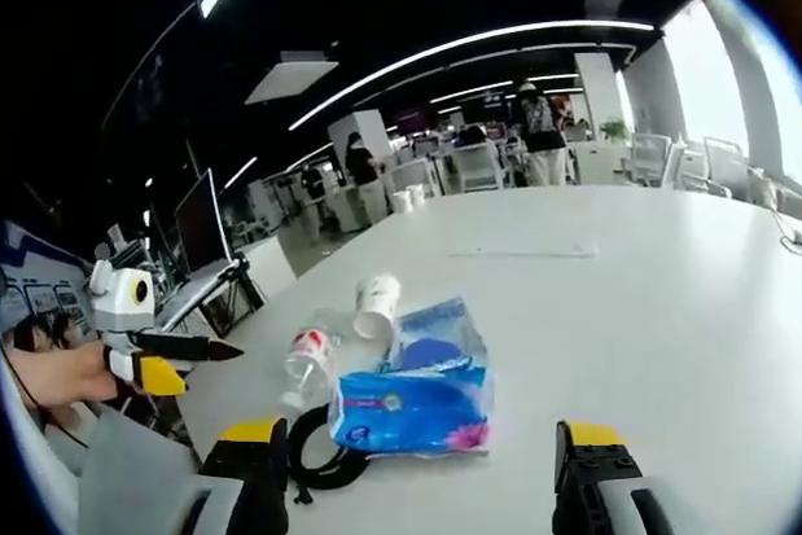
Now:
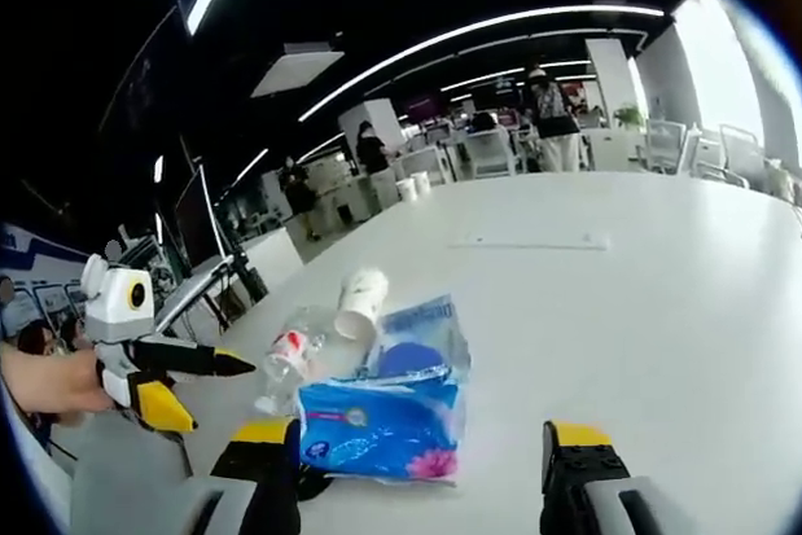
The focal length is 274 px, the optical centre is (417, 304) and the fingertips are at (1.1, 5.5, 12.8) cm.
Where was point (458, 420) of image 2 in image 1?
[488, 398]
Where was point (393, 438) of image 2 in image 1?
[428, 418]
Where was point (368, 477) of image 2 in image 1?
[408, 454]
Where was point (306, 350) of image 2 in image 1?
[327, 348]
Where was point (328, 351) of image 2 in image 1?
[346, 350]
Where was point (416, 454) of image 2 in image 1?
[451, 429]
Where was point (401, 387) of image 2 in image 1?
[432, 373]
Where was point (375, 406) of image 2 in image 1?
[409, 391]
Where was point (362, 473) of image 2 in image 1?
[402, 451]
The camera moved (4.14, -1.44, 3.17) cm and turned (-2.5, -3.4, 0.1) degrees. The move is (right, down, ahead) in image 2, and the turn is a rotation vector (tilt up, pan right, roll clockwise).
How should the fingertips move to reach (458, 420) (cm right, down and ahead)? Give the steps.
In image 1: (488, 398)
Lens distortion: small
With the camera's turn undone = (488, 398) rotated by (2.5, 3.4, -0.1) degrees = (505, 386)
Disparity in x = 505 − 458 = 47 px
Pixels from centre = 505 − 417 = 88 px
Depth = (focal length × move right − pixels from centre × move ahead) ÷ disparity = (274 × 4.14 − 88 × 3.17) ÷ 47 = (1134.36 − 278.96) ÷ 47 = 855.4 ÷ 47 = 18.2 cm
Right of the camera ≈ 3.0 cm
Down from the camera ≈ 8.3 cm
Offset = (right, down, depth) − fingertips = (3.0, 8.3, 18.2) − (1.1, 5.5, 12.8) = (1.9, 2.8, 5.4) cm
Between the fingers? no
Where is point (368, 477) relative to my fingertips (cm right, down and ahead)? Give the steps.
In image 1: (408, 454)
Lens distortion: too large to triangulate
Depth by eye ≈ 16.7 cm
Right of the camera ≈ -3.5 cm
Down from the camera ≈ 12.6 cm
Offset = (right, down, depth) − fingertips = (-3.5, 12.6, 16.7) − (1.1, 5.5, 12.8) = (-4.6, 7.1, 3.9) cm
Between the fingers? no
